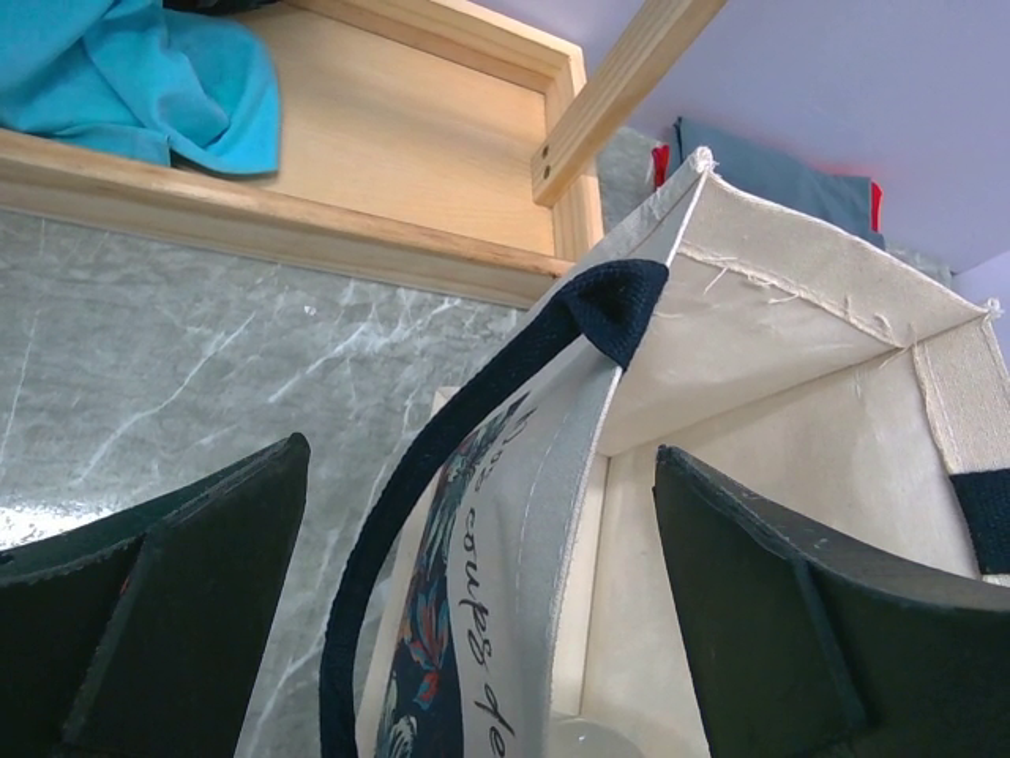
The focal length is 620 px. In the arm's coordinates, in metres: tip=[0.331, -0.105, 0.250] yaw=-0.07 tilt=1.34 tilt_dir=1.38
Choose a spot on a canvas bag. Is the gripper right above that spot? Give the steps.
Canvas bag: pixel (800, 362)
Spot straight below the gripper: (377, 523)
Offset right in the picture ≈ 0.167 m
Offset up in the picture ≈ 0.078 m
Picture right, in the arm's axes = (cos(yaw), sin(yaw)) = (cos(-0.07), sin(-0.07)) = (0.998, -0.070)
Picture up, in the arm's axes = (-sin(yaw), cos(yaw)) = (0.070, 0.998)
Move = offset right * picture right + offset up * picture up = 0.167 * (0.998, -0.070) + 0.078 * (0.070, 0.998) = (0.172, 0.066) m
Target = tip + move = (0.331, -0.105) + (0.172, 0.066) = (0.503, -0.039) m
Distance to move = sqrt(0.172^2 + 0.066^2) = 0.184 m
Lined up (within 0.02 m)? 0.184 >= 0.02, so no
